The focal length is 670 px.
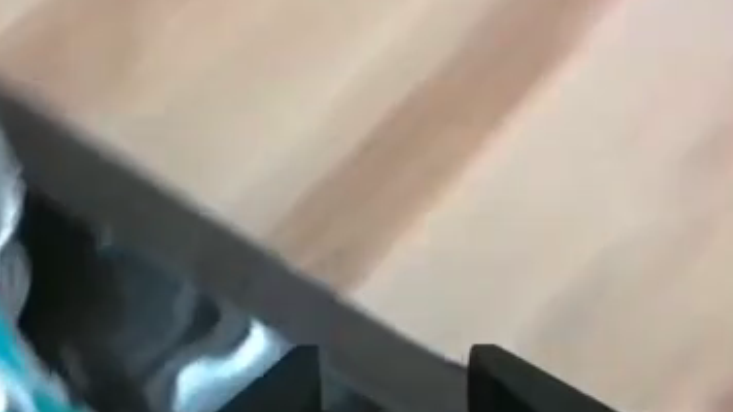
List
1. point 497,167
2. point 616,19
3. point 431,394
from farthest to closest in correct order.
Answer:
point 616,19 → point 497,167 → point 431,394

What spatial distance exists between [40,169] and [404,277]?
10.4 centimetres

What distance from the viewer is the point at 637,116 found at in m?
0.202

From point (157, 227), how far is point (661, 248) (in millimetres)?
139

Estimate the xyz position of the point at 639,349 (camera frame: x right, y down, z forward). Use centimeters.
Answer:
(7.2, 3.8, 17.8)

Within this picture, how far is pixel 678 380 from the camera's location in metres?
0.176

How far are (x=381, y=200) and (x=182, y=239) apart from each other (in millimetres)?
55

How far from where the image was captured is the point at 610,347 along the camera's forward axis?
0.582 ft

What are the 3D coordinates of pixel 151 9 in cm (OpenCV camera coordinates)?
(-6.4, -5.8, 20.0)

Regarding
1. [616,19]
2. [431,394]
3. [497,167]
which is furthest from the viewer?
[616,19]

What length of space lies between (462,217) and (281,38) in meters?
0.075

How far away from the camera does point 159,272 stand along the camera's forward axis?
17.4cm

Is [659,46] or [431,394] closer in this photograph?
[431,394]

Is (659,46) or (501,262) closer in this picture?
(501,262)

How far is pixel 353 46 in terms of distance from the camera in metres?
0.201

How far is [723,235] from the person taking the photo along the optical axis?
19.1 centimetres

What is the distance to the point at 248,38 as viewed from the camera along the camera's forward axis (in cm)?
19.9

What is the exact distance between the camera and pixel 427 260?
0.181 m

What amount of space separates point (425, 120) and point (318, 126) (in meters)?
0.031

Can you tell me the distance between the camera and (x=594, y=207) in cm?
19.1

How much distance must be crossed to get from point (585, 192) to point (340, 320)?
7.8cm

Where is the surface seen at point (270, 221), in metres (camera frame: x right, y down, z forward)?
(-0.026, 0.004, 0.181)

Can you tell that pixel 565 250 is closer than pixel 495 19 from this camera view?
Yes
